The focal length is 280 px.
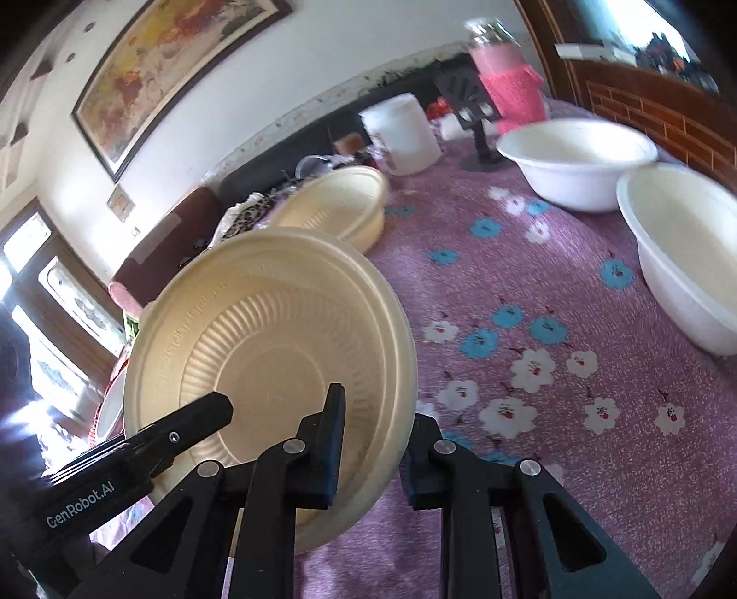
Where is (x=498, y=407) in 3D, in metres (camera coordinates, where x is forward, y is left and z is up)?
(0.127, -0.068, -0.045)

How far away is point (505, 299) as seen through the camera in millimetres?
166

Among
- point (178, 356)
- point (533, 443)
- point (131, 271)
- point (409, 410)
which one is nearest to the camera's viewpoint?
point (409, 410)

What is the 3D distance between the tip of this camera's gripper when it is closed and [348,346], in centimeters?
2.5

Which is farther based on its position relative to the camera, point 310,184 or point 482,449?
point 310,184

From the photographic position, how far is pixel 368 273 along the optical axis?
10.9cm

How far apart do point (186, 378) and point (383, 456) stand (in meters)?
0.128

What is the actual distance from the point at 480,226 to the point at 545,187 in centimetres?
6.8

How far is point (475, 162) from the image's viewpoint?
303 mm

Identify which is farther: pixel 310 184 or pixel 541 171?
pixel 310 184

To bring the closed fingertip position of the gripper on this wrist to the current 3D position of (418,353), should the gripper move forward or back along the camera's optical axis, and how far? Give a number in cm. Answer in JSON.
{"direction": "forward", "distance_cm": 4.3}

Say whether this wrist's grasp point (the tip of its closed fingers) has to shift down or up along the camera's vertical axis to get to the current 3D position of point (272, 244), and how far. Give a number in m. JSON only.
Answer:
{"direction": "up", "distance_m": 0.073}

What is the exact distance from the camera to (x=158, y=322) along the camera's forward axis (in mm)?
129

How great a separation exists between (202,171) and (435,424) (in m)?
2.159

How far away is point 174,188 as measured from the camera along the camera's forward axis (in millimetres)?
1637

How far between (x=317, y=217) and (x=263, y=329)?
20.4 centimetres

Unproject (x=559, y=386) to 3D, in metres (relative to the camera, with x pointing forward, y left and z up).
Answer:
(0.115, -0.099, -0.035)

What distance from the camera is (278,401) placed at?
0.470 ft

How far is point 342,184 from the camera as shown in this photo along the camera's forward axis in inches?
11.95

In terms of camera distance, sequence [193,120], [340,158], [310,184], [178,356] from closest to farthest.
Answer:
1. [178,356]
2. [310,184]
3. [340,158]
4. [193,120]

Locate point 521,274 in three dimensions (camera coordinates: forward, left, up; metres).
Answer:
(0.171, -0.108, 0.030)

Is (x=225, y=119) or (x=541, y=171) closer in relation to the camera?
(x=541, y=171)

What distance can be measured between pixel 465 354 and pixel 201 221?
1840 mm

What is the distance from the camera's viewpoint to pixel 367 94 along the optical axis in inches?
45.31

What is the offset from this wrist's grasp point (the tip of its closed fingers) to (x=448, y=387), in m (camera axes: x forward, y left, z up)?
(0.019, -0.046, -0.002)

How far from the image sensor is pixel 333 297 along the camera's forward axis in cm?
13.4

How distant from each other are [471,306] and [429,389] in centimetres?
6.3
